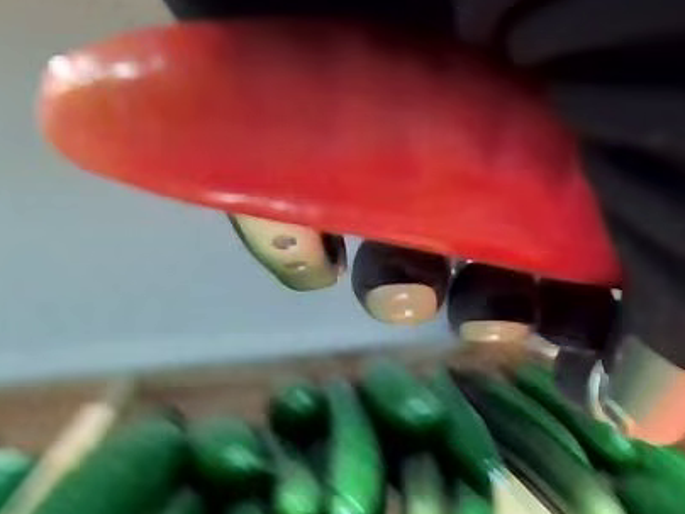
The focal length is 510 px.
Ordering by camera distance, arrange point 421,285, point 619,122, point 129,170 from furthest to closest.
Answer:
point 421,285 > point 129,170 > point 619,122

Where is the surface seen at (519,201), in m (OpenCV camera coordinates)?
(0.024, -0.008, 0.068)

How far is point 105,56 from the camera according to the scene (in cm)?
7.4

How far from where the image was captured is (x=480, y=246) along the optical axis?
73 millimetres

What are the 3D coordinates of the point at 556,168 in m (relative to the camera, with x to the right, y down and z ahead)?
(0.028, -0.012, 0.067)

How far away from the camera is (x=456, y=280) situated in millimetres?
124

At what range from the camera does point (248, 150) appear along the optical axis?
0.229 feet

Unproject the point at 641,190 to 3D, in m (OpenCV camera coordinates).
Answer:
(0.035, -0.008, 0.058)

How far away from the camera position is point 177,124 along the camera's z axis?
0.07 m

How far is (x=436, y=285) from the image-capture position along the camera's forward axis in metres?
0.11

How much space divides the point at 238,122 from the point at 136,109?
13mm

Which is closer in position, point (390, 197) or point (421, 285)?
point (390, 197)

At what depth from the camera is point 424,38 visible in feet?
0.23

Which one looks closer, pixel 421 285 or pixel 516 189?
pixel 516 189

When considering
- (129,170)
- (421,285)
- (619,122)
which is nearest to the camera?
(619,122)

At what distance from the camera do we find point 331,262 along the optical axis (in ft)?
0.36

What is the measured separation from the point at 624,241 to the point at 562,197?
0.034 feet

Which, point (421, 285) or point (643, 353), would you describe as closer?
point (643, 353)

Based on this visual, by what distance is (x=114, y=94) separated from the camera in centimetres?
7.2
